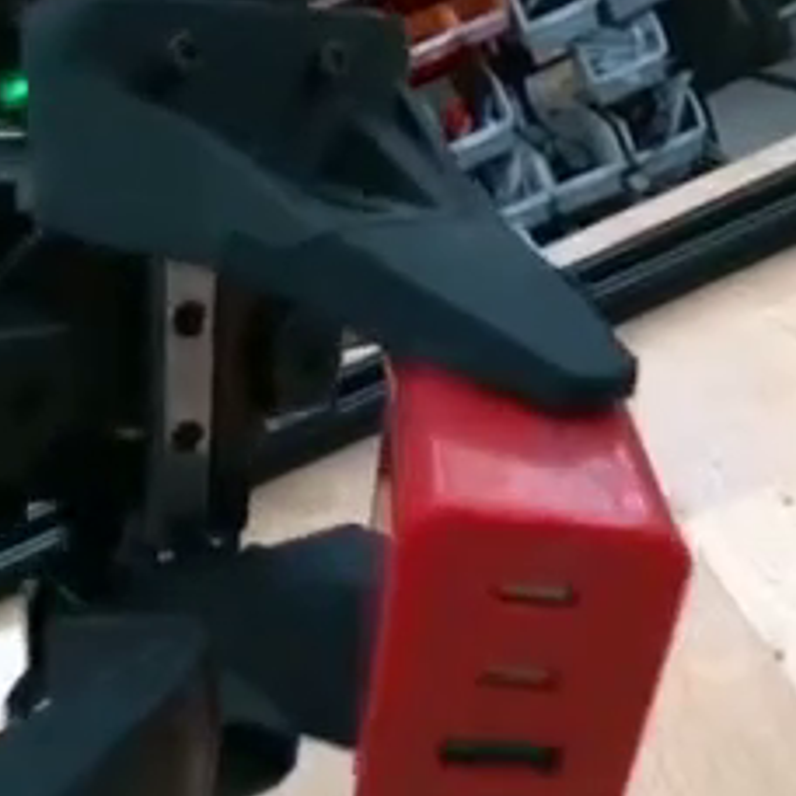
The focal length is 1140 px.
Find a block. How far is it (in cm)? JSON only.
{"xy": [521, 640], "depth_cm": 10.5}
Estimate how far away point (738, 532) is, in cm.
40.9
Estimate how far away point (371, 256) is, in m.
0.125
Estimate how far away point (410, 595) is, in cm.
10.3
